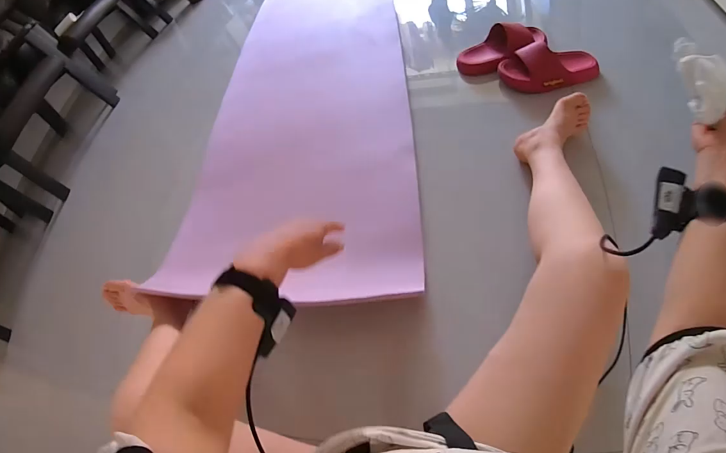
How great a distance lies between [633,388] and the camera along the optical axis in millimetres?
240

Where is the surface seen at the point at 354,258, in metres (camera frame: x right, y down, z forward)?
(-0.015, 0.054, 0.663)

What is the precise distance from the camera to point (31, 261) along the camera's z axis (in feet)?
4.172

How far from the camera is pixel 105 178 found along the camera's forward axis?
1398 millimetres

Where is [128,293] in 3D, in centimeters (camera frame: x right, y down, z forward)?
(-51.7, 13.4, 74.6)

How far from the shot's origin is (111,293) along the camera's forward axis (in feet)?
2.476

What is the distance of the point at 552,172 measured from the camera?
0.629 meters

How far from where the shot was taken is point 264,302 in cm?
35.9

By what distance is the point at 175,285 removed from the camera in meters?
0.693

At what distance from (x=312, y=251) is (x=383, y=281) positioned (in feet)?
0.762

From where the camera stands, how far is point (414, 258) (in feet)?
2.231

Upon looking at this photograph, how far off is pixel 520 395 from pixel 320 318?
349 mm

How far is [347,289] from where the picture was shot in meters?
0.640

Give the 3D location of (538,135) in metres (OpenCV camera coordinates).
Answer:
(0.352, -0.192, 0.724)
